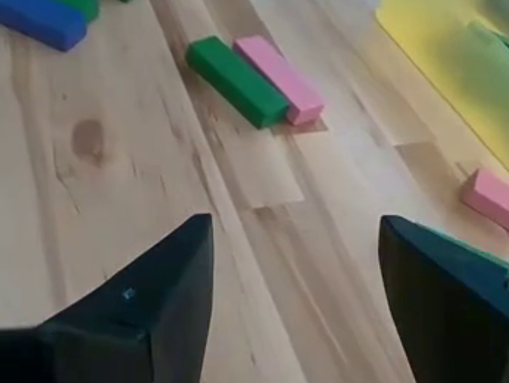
[request] If a detector's box for the green block @ (219,65) landed squarely on the blue block @ (37,16), is the box displaced to the left or right of where it belongs?
[reply] Left
[request] Which way does the blue block @ (37,16) travel if it's shoved inward, toward the photo's middle, right or left?
[reply] Right
